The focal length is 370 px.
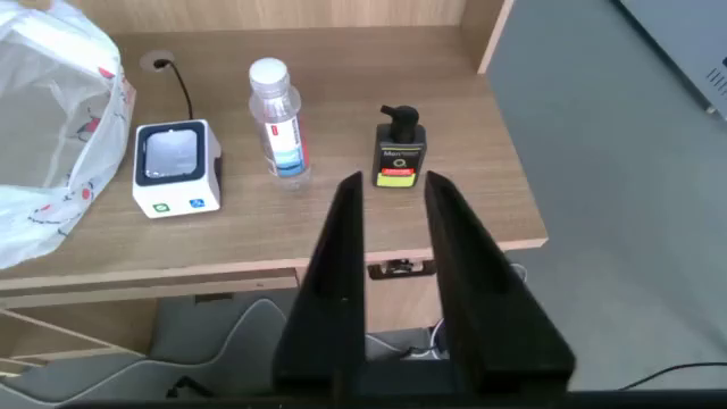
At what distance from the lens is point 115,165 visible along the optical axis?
0.518 m

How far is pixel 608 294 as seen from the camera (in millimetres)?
1367

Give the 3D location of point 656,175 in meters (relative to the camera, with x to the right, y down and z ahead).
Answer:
(1.315, -0.126, 1.649)

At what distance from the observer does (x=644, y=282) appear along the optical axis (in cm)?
139.9

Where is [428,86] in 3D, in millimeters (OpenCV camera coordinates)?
(116, -205, 649)

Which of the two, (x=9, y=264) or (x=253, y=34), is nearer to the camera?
(x=9, y=264)

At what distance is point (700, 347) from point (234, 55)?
1.730 metres

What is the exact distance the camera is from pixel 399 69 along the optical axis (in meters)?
0.666

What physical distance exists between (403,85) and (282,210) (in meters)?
0.311

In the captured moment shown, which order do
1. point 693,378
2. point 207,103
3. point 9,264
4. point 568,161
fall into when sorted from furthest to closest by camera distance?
point 568,161 > point 693,378 > point 207,103 > point 9,264

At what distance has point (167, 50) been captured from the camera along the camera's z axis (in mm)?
671

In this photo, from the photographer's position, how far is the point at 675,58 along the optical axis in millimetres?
2068

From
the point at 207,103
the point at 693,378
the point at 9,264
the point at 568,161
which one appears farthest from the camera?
the point at 568,161

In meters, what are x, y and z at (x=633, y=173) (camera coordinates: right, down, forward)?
(1.213, -0.136, 1.650)

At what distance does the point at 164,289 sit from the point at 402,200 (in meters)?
0.387

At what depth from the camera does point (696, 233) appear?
1.510m

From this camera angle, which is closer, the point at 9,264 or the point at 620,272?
the point at 9,264

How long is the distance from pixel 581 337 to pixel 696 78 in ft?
5.500

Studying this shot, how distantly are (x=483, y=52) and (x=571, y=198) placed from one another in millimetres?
1172

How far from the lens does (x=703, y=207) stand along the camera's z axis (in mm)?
1577

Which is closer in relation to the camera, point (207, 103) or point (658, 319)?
point (207, 103)

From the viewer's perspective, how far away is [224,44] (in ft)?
2.235

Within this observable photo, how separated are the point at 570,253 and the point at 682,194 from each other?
64.7cm
